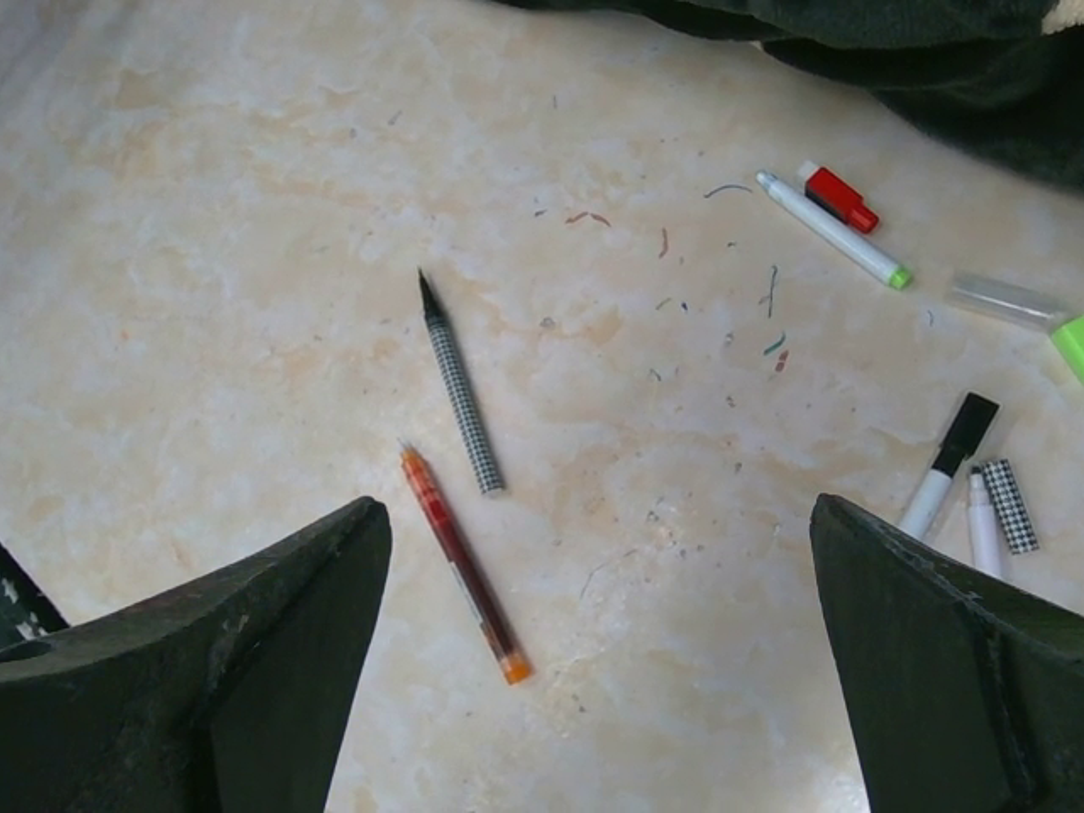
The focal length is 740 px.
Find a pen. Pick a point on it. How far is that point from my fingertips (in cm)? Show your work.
Where the fingertips would meet: at (600, 513), depth ≈ 14.9 cm
Pen: at (412, 464), depth ≈ 33.7 cm
Ahead = object depth − fingertip depth = 33.7 − 14.9 = 18.8 cm
Right of the fingertips ≈ -9.2 cm
Down from the fingertips ≈ 0.4 cm
Straight-line distance = √(ahead² + right² + down²) = √(18.8² + (-9.2)² + 0.4²) = 20.9 cm
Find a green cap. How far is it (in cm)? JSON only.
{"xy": [1081, 342], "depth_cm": 27.7}
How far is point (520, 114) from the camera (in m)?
0.374
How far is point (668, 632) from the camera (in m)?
0.299
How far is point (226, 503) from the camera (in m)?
0.364
